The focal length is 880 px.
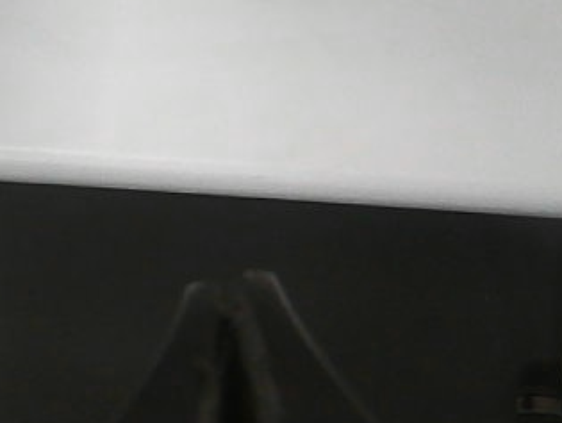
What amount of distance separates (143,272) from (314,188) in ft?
2.40

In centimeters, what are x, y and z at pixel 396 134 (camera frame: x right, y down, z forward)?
(5.0, -3.3, 38.2)

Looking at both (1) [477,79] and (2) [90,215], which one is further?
(2) [90,215]

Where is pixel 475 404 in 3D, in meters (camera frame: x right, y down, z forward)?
(0.224, 0.220, 1.077)

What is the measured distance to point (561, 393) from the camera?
3.546 ft

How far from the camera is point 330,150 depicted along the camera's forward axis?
37.7cm

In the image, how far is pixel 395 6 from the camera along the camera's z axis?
1.315 ft

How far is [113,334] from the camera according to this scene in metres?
1.06

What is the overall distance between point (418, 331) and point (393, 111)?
73.7 centimetres

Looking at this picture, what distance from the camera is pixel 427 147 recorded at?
38.2 centimetres

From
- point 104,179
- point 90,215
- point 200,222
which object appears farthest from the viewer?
point 200,222

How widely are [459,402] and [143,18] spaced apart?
0.80m

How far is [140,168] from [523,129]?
0.17 meters

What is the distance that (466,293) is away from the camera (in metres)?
1.11

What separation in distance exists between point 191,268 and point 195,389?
3.289ft

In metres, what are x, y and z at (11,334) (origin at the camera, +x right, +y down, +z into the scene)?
(-0.319, 0.145, 1.050)

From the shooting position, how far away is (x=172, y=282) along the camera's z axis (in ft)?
3.53

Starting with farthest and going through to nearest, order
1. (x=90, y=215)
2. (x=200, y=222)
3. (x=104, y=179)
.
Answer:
1. (x=200, y=222)
2. (x=90, y=215)
3. (x=104, y=179)

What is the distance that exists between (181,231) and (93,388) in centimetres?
20.9

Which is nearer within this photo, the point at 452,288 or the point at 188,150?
the point at 188,150

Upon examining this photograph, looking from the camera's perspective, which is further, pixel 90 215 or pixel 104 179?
pixel 90 215

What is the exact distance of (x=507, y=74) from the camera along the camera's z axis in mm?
395

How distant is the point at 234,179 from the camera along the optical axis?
0.37m
